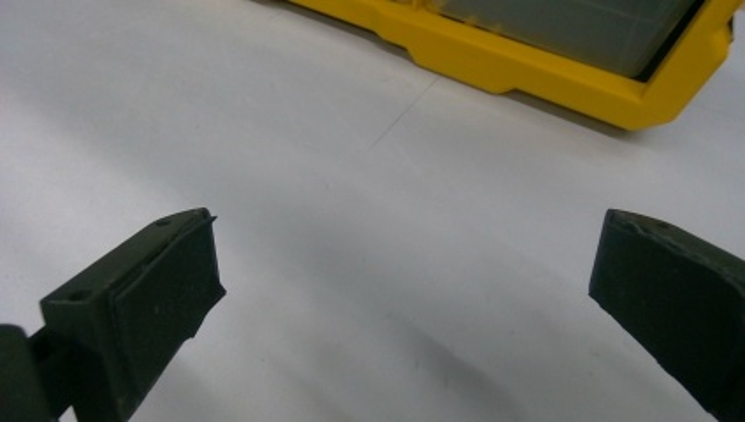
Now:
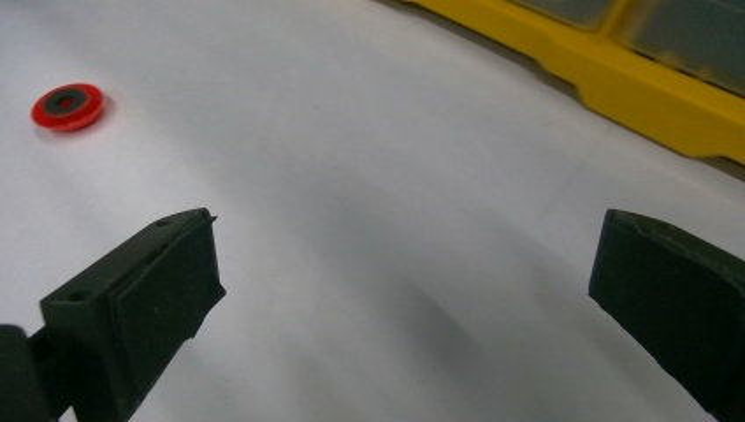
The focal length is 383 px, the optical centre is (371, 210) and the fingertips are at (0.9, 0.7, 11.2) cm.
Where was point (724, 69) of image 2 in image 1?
[510, 23]
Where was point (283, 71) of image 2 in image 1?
[156, 57]
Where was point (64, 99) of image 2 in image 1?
out of view
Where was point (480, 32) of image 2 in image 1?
[330, 15]
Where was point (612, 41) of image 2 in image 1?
[425, 8]
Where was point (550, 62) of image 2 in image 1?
[384, 31]
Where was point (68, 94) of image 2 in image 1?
out of view
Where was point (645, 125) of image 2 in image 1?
[461, 73]
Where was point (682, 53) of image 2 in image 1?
[478, 13]
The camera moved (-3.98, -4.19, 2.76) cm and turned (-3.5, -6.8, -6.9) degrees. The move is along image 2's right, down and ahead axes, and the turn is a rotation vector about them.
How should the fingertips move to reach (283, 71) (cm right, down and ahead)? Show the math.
In image 1: (156, 57)
Lens distortion: small
With the camera's turn undone = (156, 57) rotated by (3.5, 6.8, 6.9) degrees = (228, 17)
Shift in x = 228 - 283 = -55 px
Pixels from centre = 228 - 371 = -143 px
Depth = (focal length * move right - pixels from centre * move ahead) / shift = (383 * (-3.98) - (-143) * 2.76) / (-55) = (-1524.34 - (-394.68)) / (-55) = -1129.66 / (-55) = 20.5 cm
Right of the camera = (x - centre x) * depth / focal length = (283 - 371) * 20.5 / 383 = -4.7 cm
Down from the camera = (y - centre y) * depth / focal length = (71 - 210) * 20.5 / 383 = -7.4 cm
From the fingertips = (right, down, depth) - fingertips = (-4.7, -7.4, 20.5) - (0.9, 0.7, 11.2) = (-5.6, -8.1, 9.3) cm
Between the fingers? no
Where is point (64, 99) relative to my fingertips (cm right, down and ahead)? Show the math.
In image 1: out of view, so can't triangulate
Estimated depth: about 17.0 cm
Right of the camera: about -13.8 cm
Down from the camera: about -5.0 cm
From the fingertips = (right, down, depth) - fingertips = (-13.8, -5.0, 17.0) - (0.9, 0.7, 11.2) = (-14.7, -5.7, 5.8) cm
Between the fingers? no
